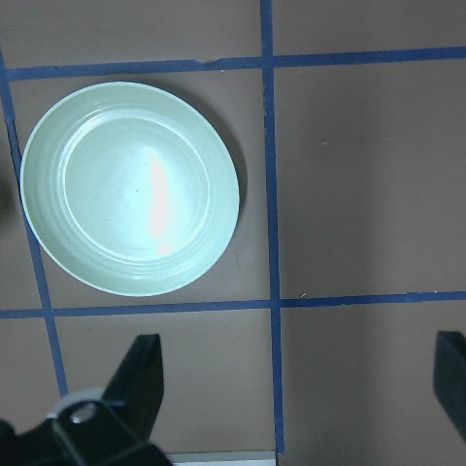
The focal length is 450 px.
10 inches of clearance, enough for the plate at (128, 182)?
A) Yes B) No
A
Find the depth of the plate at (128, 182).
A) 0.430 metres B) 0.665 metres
A
